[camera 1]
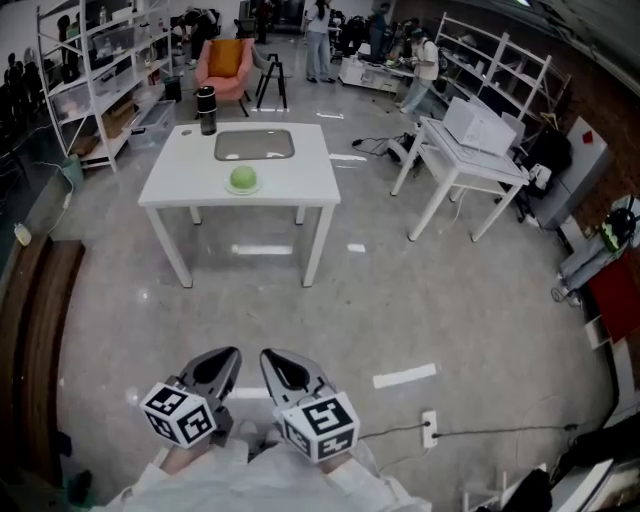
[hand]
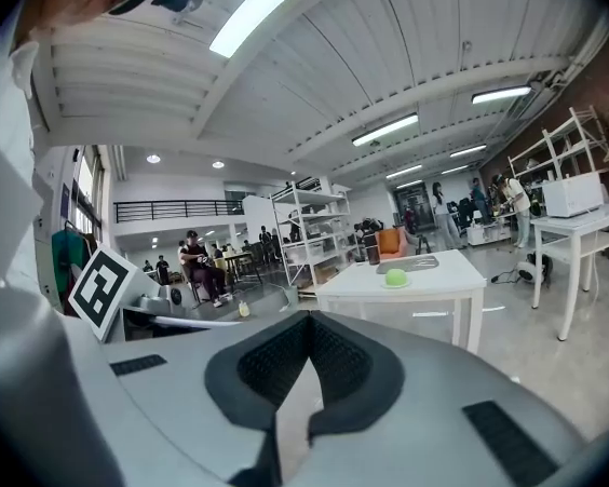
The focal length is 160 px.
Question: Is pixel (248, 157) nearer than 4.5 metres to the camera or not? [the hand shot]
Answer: yep

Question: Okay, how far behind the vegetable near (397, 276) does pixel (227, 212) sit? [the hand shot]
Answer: 7.46 metres

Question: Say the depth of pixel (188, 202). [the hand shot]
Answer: 6.60 metres

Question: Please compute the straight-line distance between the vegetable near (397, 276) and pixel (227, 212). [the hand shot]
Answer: 8.91 metres

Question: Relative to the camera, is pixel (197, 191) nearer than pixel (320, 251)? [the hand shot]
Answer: nope

